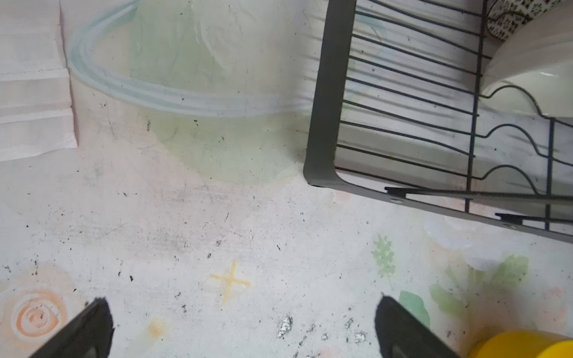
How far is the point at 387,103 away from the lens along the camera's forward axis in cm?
26.7

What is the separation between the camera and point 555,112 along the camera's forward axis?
11.50 inches

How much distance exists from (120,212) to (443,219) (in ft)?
0.948

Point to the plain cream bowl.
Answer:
[569, 71]

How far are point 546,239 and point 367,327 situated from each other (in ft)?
0.712

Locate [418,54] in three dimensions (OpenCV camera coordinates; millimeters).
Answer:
(124, -114, 278)

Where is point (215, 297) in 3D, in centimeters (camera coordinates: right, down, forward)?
(-5.8, 8.8, 21.4)

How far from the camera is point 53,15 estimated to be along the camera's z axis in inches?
6.74

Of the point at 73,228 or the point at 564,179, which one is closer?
the point at 73,228

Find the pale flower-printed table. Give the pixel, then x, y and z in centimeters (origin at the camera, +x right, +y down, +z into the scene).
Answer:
(161, 221), at (-9.8, 3.1, 20.0)

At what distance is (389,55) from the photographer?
268mm

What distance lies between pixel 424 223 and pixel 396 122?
92mm

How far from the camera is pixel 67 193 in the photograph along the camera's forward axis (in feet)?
0.581

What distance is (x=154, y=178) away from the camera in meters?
0.198

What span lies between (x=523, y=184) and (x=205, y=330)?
1.114ft

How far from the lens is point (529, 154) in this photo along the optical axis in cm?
32.3

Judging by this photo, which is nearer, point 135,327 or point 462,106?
point 135,327

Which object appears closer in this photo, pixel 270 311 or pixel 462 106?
pixel 270 311

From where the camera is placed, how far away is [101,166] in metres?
0.185
